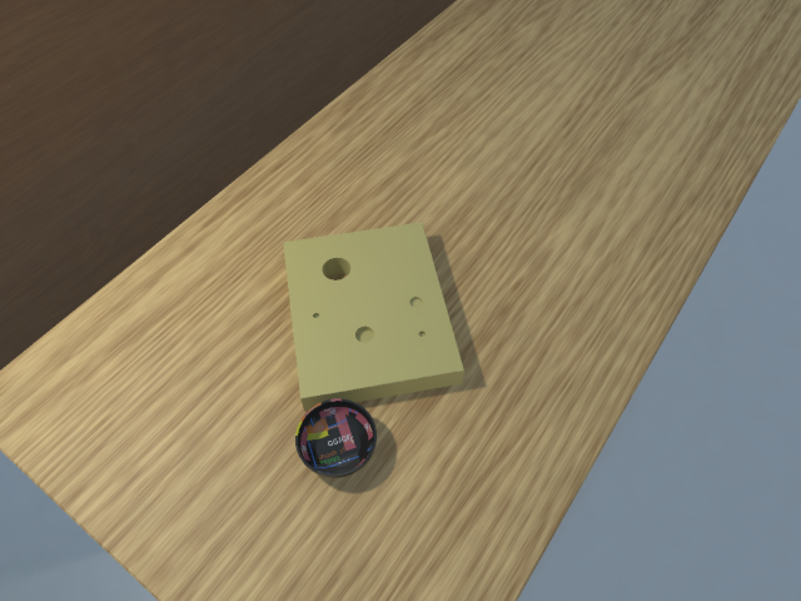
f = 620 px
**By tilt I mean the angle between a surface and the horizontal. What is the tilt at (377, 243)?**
0°.

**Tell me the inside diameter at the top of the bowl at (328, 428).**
8 cm.

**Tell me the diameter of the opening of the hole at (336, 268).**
3 cm.

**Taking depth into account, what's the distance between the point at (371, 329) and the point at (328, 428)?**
12 cm.

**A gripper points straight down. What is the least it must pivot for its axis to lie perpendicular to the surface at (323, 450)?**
1°.

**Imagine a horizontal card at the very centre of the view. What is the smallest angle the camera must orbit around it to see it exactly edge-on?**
56°.

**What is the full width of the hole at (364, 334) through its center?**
2 cm.

